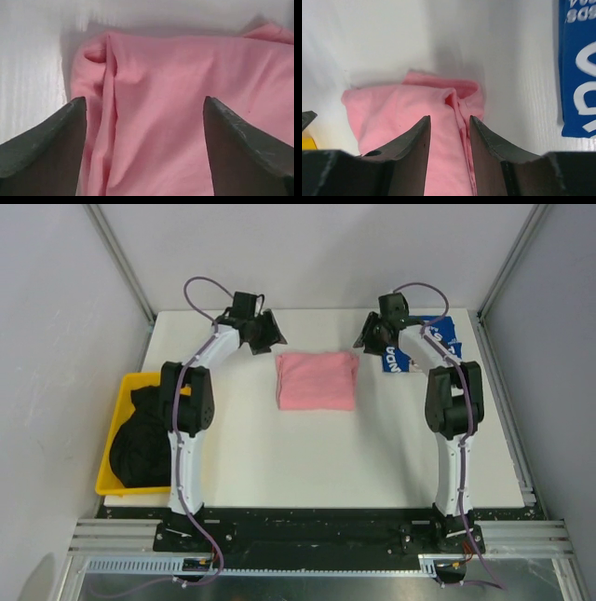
**Report fingertip-to-pink cloth at x=213, y=87 range. Round it. Reply in plain English.**
The pink cloth at x=213, y=87 lies roughly 10cm from the fingertips.

